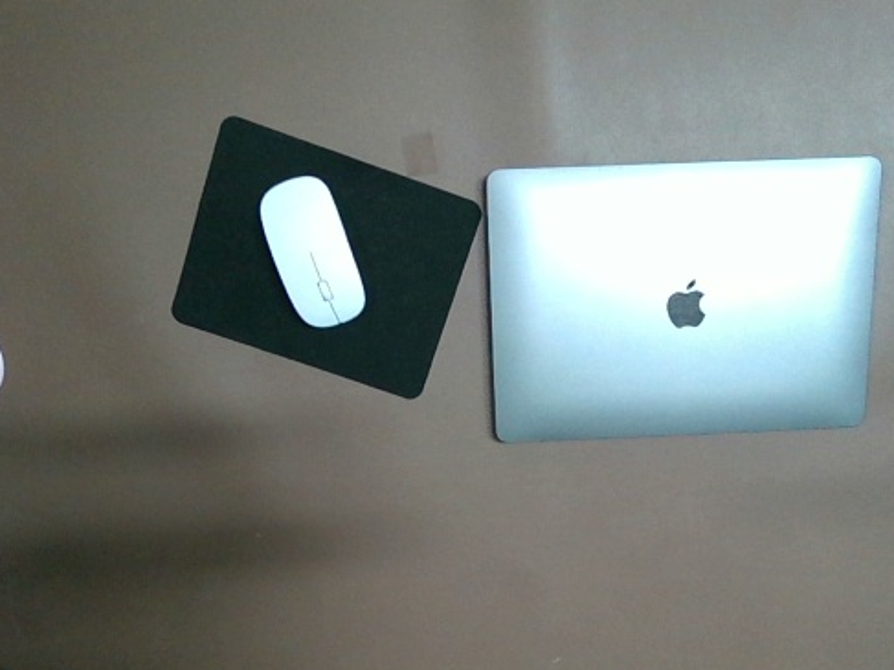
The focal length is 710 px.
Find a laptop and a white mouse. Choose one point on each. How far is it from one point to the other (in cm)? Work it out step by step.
Laptop: pixel (689, 298), depth ≈ 55.5 cm
White mouse: pixel (309, 246), depth ≈ 52.7 cm
Difference across the image ≈ 29.2 cm
Depth difference = 55.5 - 52.7 = 2.8 cm
Straight-line distance = sqrt(difference across the image^2 + depth difference^2) = sqrt(29.2^2 + 2.8^2) = 29.3 cm
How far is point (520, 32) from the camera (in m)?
0.52
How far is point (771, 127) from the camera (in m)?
0.54
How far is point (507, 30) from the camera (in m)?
0.52
